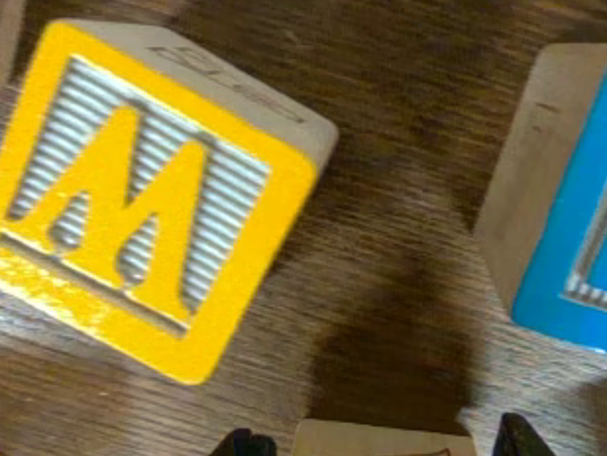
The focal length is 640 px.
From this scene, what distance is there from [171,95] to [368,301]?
4.9cm

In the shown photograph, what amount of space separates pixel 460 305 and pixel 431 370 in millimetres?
12

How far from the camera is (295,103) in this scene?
0.09 meters

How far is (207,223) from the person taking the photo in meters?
0.07

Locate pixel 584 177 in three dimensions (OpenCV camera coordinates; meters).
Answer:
(0.028, -0.005, 0.061)

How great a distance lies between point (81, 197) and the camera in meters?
0.07

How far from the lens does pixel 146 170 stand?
2.69 inches

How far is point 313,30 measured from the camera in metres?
0.09

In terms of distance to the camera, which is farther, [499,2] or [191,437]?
[191,437]

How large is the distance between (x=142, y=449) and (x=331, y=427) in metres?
0.04

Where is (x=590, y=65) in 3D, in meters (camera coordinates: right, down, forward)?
(0.030, -0.017, 0.064)

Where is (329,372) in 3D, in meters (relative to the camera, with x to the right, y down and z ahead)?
(0.004, 0.024, 0.105)

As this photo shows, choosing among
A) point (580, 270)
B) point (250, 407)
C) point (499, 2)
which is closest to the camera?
point (580, 270)

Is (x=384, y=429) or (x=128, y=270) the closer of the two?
(x=128, y=270)

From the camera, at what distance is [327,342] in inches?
4.08

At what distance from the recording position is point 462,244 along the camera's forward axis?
96mm

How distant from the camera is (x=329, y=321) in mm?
103

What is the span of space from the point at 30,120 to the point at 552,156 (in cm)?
5.6

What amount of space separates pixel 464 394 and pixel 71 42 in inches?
3.02

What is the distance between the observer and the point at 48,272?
7.2 centimetres

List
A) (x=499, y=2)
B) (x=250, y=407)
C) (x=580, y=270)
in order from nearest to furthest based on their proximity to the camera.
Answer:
(x=580, y=270) → (x=499, y=2) → (x=250, y=407)

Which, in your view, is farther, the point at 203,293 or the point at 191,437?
the point at 191,437
